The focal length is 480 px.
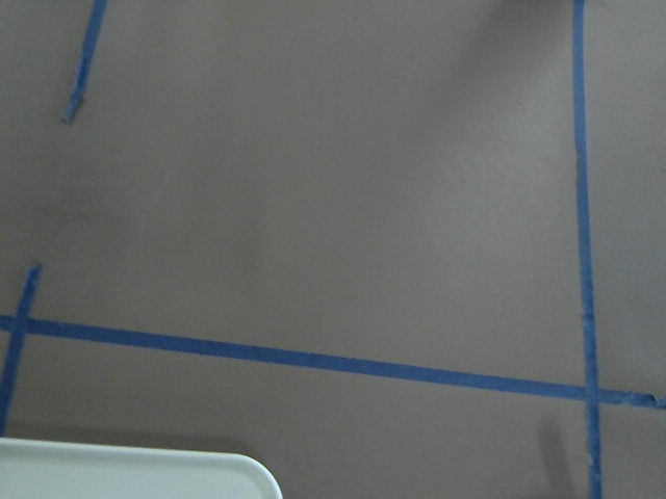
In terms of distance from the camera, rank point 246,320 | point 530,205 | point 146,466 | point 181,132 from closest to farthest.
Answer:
point 146,466 < point 246,320 < point 181,132 < point 530,205

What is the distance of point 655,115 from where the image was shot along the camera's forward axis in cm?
43.2

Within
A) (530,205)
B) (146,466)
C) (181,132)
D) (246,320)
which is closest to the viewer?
(146,466)

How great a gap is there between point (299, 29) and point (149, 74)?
0.130 m

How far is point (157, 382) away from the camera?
0.331 metres

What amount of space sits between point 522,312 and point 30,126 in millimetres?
403

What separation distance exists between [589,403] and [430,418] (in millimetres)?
120

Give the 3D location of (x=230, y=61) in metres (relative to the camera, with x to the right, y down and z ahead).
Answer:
(-0.084, -0.156, 0.396)

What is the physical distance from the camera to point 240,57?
39.9 centimetres

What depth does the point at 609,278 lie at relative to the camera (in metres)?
0.390

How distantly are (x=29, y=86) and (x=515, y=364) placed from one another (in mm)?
428

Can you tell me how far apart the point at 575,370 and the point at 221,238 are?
0.287 meters

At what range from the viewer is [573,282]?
1.276 feet

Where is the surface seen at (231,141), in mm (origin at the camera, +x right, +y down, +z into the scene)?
(-80, -86, 378)

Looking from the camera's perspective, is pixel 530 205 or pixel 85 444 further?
pixel 530 205

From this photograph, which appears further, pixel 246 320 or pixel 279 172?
pixel 279 172

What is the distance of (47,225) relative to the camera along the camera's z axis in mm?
344

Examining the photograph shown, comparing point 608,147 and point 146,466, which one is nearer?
point 146,466

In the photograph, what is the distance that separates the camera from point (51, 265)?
0.338 meters

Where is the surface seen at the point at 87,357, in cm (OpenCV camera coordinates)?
(-16.7, 7.1, 32.8)

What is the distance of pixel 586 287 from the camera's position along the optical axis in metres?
0.388

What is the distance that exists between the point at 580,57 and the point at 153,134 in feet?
1.260

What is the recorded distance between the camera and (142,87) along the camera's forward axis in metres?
0.380
